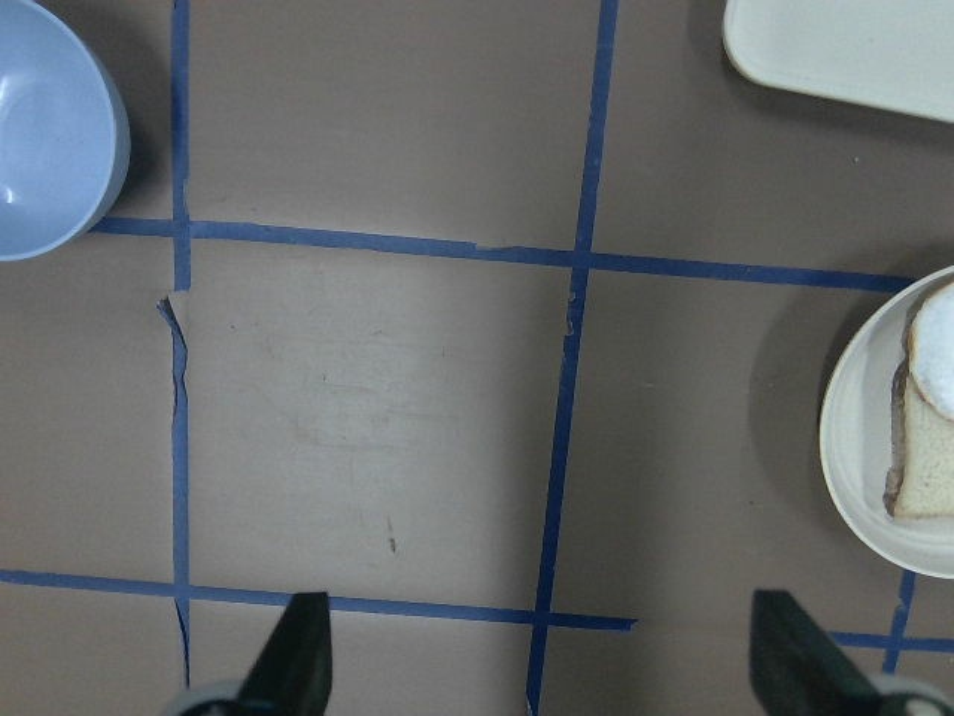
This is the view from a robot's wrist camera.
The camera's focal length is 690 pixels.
**Question:** sideways move needed to align with the bread seen at column 918, row 491? No need to be exact.
**Answer:** Right 26 cm.

**Question:** How much more must the gripper move forward for its fingers to be level with the bread seen at column 918, row 491? No need to be exact.
**Answer:** Roughly 26 cm.

